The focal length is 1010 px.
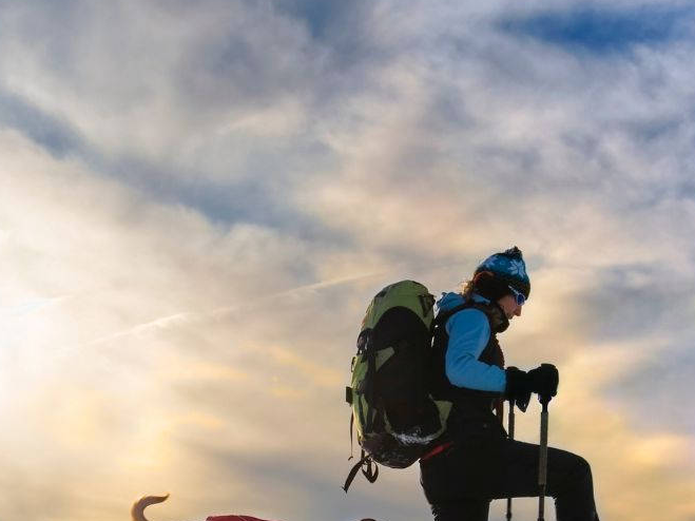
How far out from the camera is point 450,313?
24.0 ft

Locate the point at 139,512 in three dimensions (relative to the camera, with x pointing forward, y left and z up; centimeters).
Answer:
(853, 179, -218)

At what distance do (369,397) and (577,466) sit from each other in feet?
4.70

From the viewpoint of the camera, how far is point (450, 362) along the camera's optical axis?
713 centimetres

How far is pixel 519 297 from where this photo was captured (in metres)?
7.78

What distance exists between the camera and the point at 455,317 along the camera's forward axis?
7.23 m

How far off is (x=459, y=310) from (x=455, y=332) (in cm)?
17

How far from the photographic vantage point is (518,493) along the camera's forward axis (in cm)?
714

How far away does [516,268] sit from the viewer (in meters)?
7.81

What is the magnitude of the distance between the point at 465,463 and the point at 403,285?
4.31ft

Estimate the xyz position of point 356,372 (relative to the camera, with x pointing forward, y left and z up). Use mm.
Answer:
(7517, -40, -827)

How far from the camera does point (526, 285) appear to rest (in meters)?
7.79

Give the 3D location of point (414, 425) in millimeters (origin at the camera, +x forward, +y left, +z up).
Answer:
(7236, -434, -1154)

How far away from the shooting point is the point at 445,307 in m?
7.40

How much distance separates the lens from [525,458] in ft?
23.6
